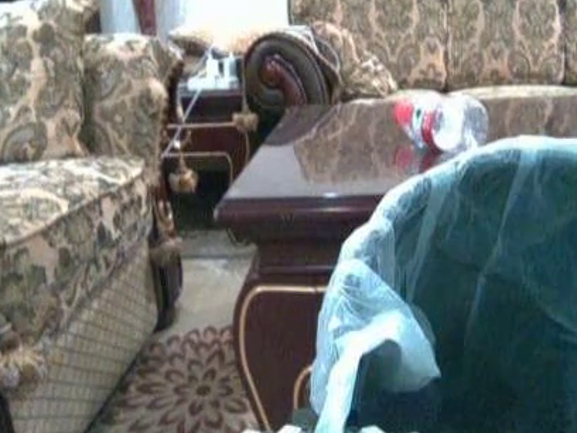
Operator: Any idea how far point (x=184, y=53) is from point (x=214, y=184), in metres? Digits only.
Robot: 0.57
Operator: whats closer to the camera point (x=184, y=53) or point (x=113, y=287)
Robot: point (x=113, y=287)
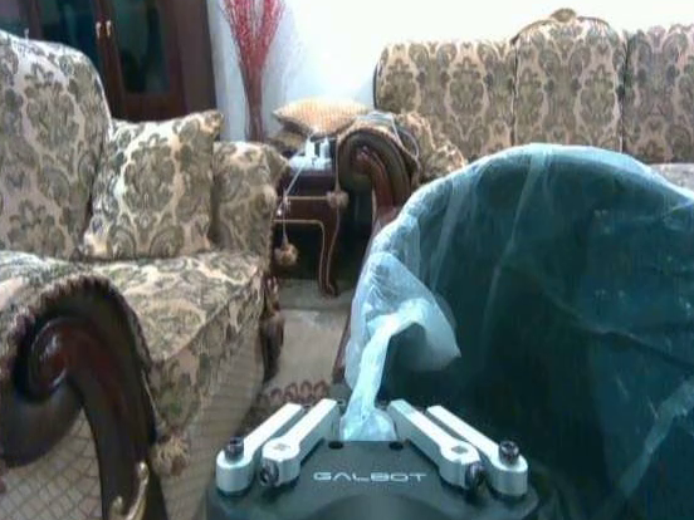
Operator: Any idea how far point (x=198, y=163) is from point (x=622, y=82), in metres? Digits only.
Robot: 2.12
Operator: whats closer to the camera point (x=307, y=226) or point (x=49, y=249)
Robot: point (x=49, y=249)
